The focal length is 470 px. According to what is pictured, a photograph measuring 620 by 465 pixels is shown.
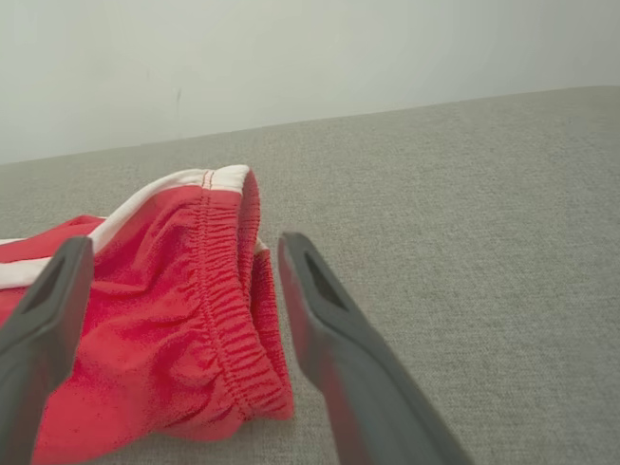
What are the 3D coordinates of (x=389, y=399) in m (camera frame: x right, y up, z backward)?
(0.012, -0.025, -0.072)

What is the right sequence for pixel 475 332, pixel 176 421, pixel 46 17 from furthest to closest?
pixel 46 17, pixel 475 332, pixel 176 421

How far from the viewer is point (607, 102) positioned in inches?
17.53

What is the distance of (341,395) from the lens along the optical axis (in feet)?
0.252

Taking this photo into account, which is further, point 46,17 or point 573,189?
point 46,17

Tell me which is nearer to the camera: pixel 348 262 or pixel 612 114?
pixel 348 262

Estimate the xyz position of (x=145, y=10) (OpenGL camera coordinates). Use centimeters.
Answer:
(-19.8, 27.5, -54.1)

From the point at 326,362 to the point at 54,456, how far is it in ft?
0.440

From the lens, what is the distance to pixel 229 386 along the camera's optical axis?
15.4cm

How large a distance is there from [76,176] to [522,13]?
527mm

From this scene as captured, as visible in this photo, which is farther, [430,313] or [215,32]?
[215,32]

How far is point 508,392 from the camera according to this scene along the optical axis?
0.655 ft

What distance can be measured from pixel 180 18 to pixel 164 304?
1.604 ft

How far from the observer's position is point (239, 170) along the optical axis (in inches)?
7.74

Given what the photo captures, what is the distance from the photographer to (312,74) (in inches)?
23.61

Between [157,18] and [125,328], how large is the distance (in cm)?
50.1

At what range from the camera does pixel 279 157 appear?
382 mm

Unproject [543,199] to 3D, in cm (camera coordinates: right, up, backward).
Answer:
(13.5, 1.9, -30.6)

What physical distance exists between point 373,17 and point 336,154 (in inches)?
10.90

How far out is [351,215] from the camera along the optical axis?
0.298m

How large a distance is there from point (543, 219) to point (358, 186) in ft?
0.348

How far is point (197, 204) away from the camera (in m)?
0.184

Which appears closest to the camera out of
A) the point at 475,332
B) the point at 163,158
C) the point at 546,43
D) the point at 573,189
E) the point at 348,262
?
the point at 475,332
